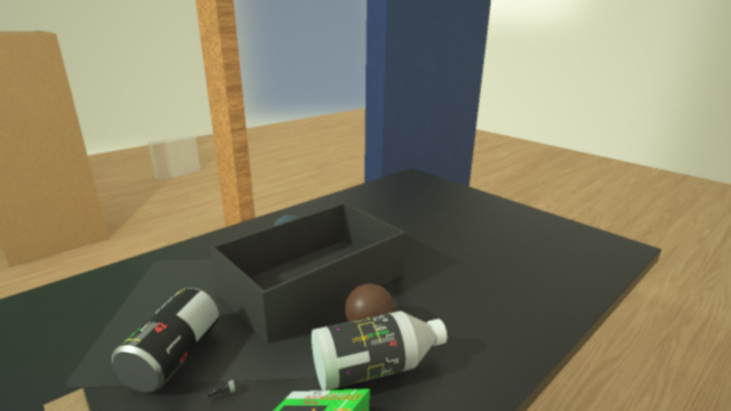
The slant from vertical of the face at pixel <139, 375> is 0°.
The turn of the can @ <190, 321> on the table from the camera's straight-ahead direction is 13°.
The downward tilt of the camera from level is 24°.
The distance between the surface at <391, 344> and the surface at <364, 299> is 8 centimeters.
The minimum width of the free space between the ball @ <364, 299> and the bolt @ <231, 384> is 16 centimeters.
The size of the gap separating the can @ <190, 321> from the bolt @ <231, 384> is 5 centimeters.
